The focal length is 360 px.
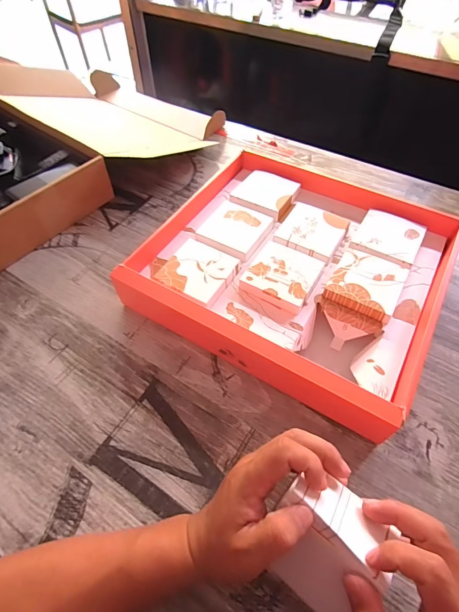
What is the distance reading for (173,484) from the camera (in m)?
0.38

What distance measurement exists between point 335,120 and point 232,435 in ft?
6.59

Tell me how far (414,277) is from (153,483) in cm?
41.3

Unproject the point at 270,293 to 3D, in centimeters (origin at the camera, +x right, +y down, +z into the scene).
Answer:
(5.2, -1.6, 45.5)

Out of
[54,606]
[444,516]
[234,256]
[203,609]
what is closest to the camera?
[54,606]

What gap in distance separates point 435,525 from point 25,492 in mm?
379

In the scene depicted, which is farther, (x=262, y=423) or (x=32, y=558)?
(x=262, y=423)

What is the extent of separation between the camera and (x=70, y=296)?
1.714 ft

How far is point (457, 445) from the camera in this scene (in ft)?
1.29

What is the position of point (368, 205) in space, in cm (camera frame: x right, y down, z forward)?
(21.4, -15.6, 54.5)

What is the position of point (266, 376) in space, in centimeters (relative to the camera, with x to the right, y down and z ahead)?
(4.5, 8.4, 43.1)

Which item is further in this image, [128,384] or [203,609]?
[128,384]

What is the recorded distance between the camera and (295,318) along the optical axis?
44.7cm

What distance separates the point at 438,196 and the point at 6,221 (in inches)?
28.23

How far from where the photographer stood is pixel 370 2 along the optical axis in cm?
99.3

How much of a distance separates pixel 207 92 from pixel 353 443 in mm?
2233

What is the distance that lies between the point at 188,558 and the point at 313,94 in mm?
2165

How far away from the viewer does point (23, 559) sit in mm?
298

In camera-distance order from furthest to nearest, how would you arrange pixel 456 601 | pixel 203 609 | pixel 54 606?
pixel 203 609
pixel 54 606
pixel 456 601

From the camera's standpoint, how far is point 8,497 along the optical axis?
14.70 inches

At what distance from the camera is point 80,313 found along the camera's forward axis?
50.4 centimetres

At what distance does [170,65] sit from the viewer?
1.94 metres

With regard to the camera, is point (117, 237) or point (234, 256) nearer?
point (234, 256)
